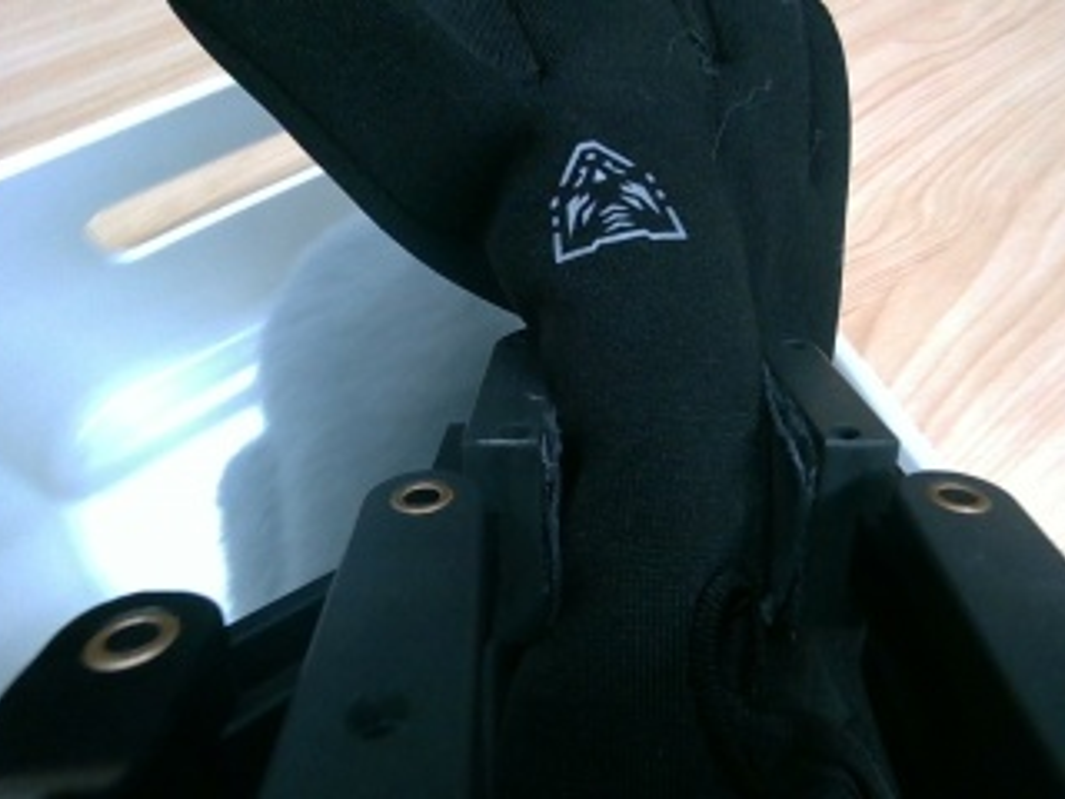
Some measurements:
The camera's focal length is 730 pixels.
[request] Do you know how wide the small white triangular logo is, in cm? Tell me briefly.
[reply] 1.5 centimeters wide.
